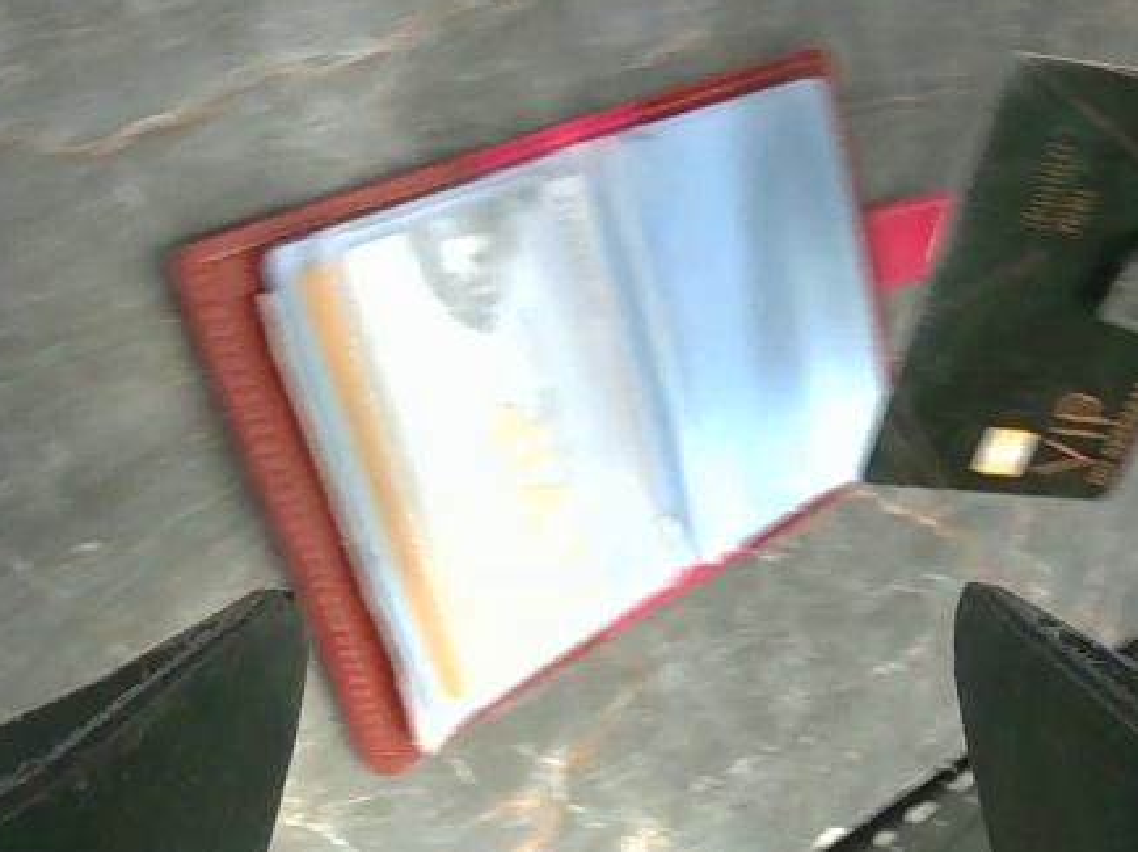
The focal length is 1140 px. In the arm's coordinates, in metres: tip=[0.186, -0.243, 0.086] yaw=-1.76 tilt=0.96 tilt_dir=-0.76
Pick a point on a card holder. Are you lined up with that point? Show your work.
Card holder: pixel (559, 405)
Spot straight below the gripper: (390, 544)
Gap right in the picture ≈ 0.037 m
Gap up in the picture ≈ 0.023 m
Picture right, in the arm's axes = (cos(yaw), sin(yaw)) = (cos(-1.76), sin(-1.76)) = (-0.188, -0.982)
Picture up, in the arm's axes = (-sin(yaw), cos(yaw)) = (0.982, -0.188)
Move = gap right × picture right + gap up × picture up = 0.037 × (-0.188, -0.982) + 0.023 × (0.982, -0.188) = (0.016, -0.041) m
New position = tip + move = (0.186, -0.243) + (0.016, -0.041) = (0.202, -0.284) m
Length of the move = √(0.016² + (-0.041)²) = 0.044 m
Lined up (within 0.02 m)? 0.044 ≥ 0.02, so no
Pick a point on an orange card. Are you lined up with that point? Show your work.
Orange card: pixel (368, 431)
Spot straight below the gripper: (390, 544)
Gap right in the picture ≈ -0.003 m
Gap up in the picture ≈ 0.020 m
Picture right, in the arm's axes = (cos(yaw), sin(yaw)) = (cos(-1.76), sin(-1.76)) = (-0.188, -0.982)
Picture up, in the arm's axes = (-sin(yaw), cos(yaw)) = (0.982, -0.188)
Move = gap right × picture right + gap up × picture up = -0.003 × (-0.188, -0.982) + 0.020 × (0.982, -0.188) = (0.020, -0.001) m
New position = tip + move = (0.186, -0.243) + (0.020, -0.001) = (0.206, -0.244) m
Length of the move = √(0.020² + (-0.001)²) = 0.02002 m
Lined up (within 0.02 m)? 0.02002 ≥ 0.02, so no
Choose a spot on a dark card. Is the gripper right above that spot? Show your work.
Dark card: pixel (1044, 289)
Spot straight below the gripper: (390, 544)
Gap right in the picture ≈ 0.089 m
Gap up in the picture ≈ 0.044 m
Picture right, in the arm's axes = (cos(yaw), sin(yaw)) = (cos(-1.76), sin(-1.76)) = (-0.188, -0.982)
Picture up, in the arm's axes = (-sin(yaw), cos(yaw)) = (0.982, -0.188)
Move = gap right × picture right + gap up × picture up = 0.089 × (-0.188, -0.982) + 0.044 × (0.982, -0.188) = (0.026, -0.096) m
New position = tip + move = (0.186, -0.243) + (0.026, -0.096) = (0.212, -0.339) m
Length of the move = √(0.026² + (-0.096)²) = 0.099 m
Lined up (within 0.02 m)? 0.099 ≥ 0.02, so no
